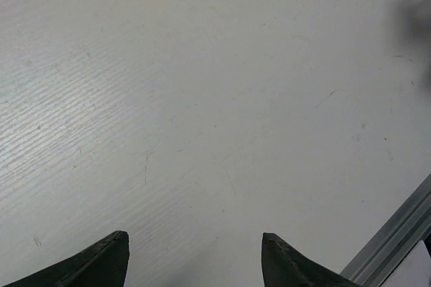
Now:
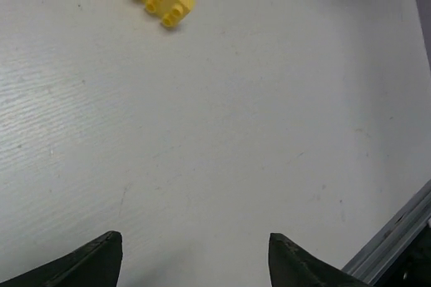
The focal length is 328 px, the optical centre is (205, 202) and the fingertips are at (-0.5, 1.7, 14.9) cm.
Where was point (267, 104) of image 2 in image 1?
[286, 45]
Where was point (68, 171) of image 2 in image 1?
[89, 145]
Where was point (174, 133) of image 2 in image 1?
[188, 91]
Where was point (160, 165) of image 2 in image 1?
[178, 126]
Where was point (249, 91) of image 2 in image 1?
[263, 35]
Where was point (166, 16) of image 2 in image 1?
out of view
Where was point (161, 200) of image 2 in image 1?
[186, 161]
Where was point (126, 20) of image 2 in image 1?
out of view
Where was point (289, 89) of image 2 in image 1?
[309, 24]
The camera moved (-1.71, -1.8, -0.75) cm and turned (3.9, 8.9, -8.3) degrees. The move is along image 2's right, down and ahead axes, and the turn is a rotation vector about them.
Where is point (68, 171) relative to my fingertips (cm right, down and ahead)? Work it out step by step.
Match in image 1: (89, 145)
Lens distortion: small
Without the rotation = (89, 145) rotated by (-3.9, -8.9, 8.3) degrees = (38, 144)
Disparity in x = 38 - 68 = -30 px
Pixels from centre = 38 - 205 = -167 px
Depth = (focal length × move right - pixels from centre × move ahead) / disparity = (328 × (-1.71) - (-167) × (-0.75)) / (-30) = (-560.88 - 125.25) / (-30) = -686.13 / (-30) = 22.9 cm
Right of the camera = (x - centre x) × depth / focal length = (68 - 205) × 22.9 / 328 = -9.6 cm
Down from the camera = (y - centre y) × depth / focal length = (171 - 202) × 22.9 / 328 = -2.2 cm
From the fingertips = (right, down, depth) - fingertips = (-9.6, -2.2, 22.9) - (-0.5, 1.7, 14.9) = (-9.1, -3.9, 8.0) cm
Between the fingers? no
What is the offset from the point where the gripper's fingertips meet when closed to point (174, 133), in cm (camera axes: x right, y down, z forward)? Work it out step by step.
Match in image 1: (188, 91)
Lens distortion: small
Without the rotation = (188, 91) rotated by (-3.9, -8.9, 8.3) degrees = (152, 109)
Disparity in y = 109 - 133 = -24 px
Pixels from centre = 109 - 202 = -93 px
Depth = (focal length × move down - pixels from centre × move ahead) / disparity = (328 × (-1.8) - (-93) × (-0.75)) / (-24) = (-590.4 - 69.75) / (-24) = -660.15 / (-24) = 27.5 cm
Right of the camera = (x - centre x) × depth / focal length = (174 - 205) × 27.5 / 328 = -2.6 cm
Down from the camera = (y - centre y) × depth / focal length = (133 - 202) × 27.5 / 328 = -5.8 cm
From the fingertips = (right, down, depth) - fingertips = (-2.6, -5.8, 27.5) - (-0.5, 1.7, 14.9) = (-2.1, -7.5, 12.6) cm
Between the fingers? no
